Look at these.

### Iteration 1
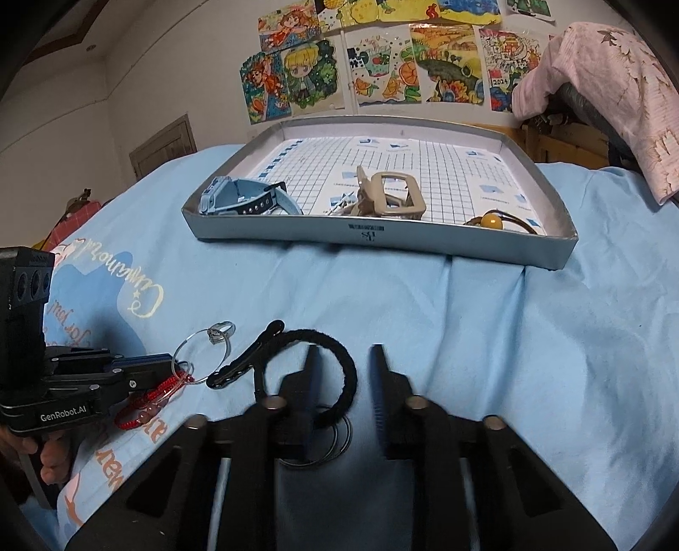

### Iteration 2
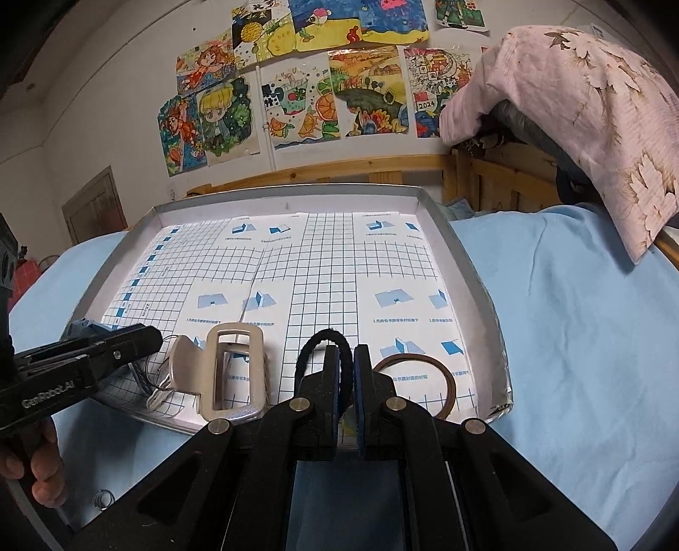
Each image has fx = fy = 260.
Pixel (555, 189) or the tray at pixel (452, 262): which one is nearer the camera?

The tray at pixel (452, 262).

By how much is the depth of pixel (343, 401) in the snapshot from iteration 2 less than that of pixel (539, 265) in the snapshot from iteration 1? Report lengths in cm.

4.2 centimeters.

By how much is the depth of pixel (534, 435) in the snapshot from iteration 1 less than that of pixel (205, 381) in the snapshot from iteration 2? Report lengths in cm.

5.5 centimeters.

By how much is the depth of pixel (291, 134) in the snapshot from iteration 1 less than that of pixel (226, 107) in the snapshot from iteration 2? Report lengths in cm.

43.3 centimeters.

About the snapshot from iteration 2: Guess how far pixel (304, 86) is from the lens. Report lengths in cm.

75.0 centimeters.

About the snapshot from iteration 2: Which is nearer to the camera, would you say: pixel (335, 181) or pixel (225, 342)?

Pixel (225, 342).

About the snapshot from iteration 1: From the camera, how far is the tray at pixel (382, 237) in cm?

17.6 centimeters.

